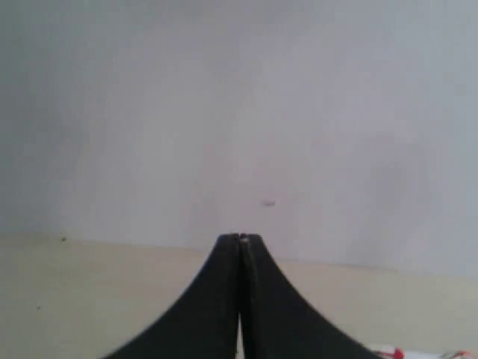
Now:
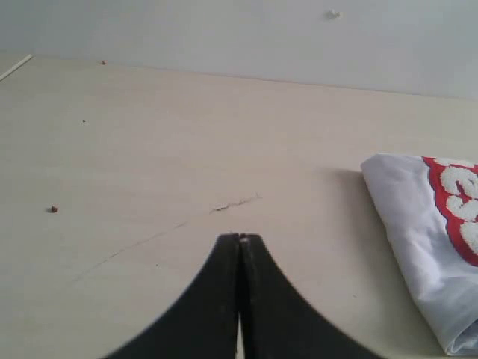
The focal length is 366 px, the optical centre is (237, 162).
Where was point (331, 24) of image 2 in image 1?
[269, 208]
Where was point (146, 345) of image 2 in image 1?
on the gripper
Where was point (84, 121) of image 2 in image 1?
[36, 309]
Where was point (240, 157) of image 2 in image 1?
hidden
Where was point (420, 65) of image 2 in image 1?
[346, 242]
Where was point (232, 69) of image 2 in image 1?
[184, 244]
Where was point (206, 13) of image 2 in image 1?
[163, 199]
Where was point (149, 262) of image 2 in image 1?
out of view
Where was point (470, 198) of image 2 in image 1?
out of view
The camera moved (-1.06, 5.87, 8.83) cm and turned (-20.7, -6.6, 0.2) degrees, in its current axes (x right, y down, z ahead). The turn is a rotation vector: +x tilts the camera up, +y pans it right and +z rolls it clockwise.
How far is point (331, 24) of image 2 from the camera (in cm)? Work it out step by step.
Same point in image 1: (269, 208)
Lens distortion: small
Corrected for the turn = (269, 208) rotated by (20.7, 6.6, -0.2) degrees = (314, 73)
Disparity in y = 73 - 24 = 49 px
Pixels from centre = 73 - 162 = -89 px
Depth = (focal length × move down - pixels from centre × move ahead) / disparity = (366 × 5.87 - (-89) × 8.83) / 49 = (2148.42 - (-785.87)) / 49 = 2934.29 / 49 = 59.9 cm
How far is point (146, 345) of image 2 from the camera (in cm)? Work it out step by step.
Same point in image 1: it moves with the camera, so can't triangulate
Depth by eye ≈ 6.1 cm
